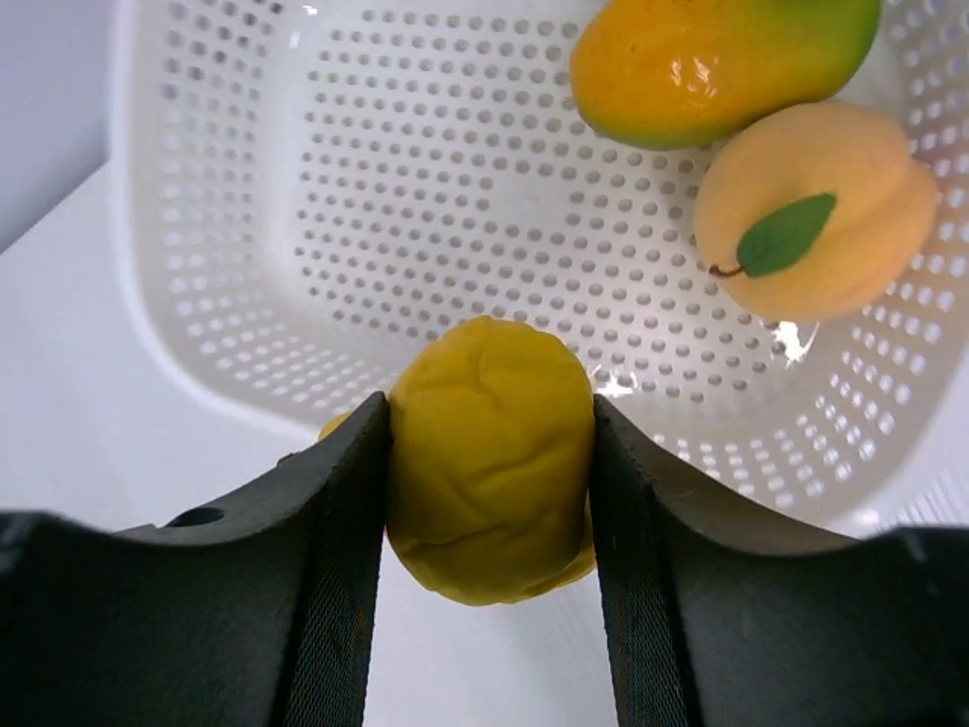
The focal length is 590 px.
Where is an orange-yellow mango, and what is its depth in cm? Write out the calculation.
Position in the image: (712, 61)
Edges: (571, 74), (853, 74)
Span in the image = 853 - 571 = 282 px
True span ≈ 10.3 cm
Depth = focal length · true span / span in the image = 590 · 10.3 / 282 = 21.5 cm
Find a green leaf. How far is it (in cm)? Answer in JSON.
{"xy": [810, 205], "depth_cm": 17.9}
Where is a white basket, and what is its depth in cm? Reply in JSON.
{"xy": [227, 273], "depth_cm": 32.2}
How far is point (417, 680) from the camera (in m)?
0.376
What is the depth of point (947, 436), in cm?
18.9
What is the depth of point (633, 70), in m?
0.215
